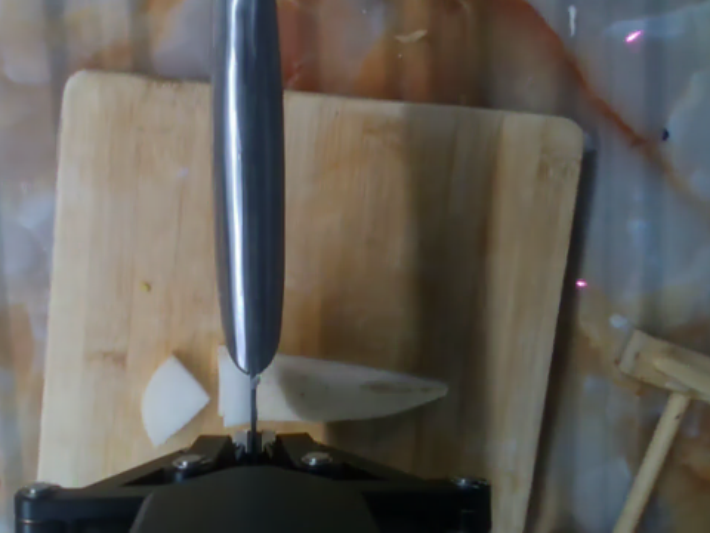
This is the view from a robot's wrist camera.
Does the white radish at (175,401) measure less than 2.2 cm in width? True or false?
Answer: False
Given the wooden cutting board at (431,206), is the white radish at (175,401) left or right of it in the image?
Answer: Left
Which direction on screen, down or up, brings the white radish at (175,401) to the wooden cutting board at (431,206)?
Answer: Up
